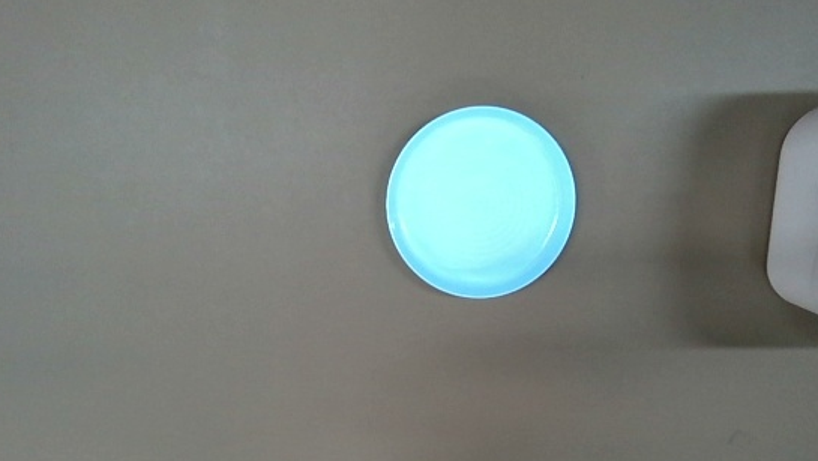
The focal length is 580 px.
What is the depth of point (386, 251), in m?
0.60
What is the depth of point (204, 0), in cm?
54.8
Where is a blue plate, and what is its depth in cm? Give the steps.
Position in the image: (481, 195)
Endpoints: (481, 107), (481, 298)
Apparent size = 298 − 107 = 191 px
True size ≈ 18.6 cm
Depth = focal length × true size / apparent size = 580 × 18.6 / 191 = 56.5 cm
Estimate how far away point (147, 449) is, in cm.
64.7
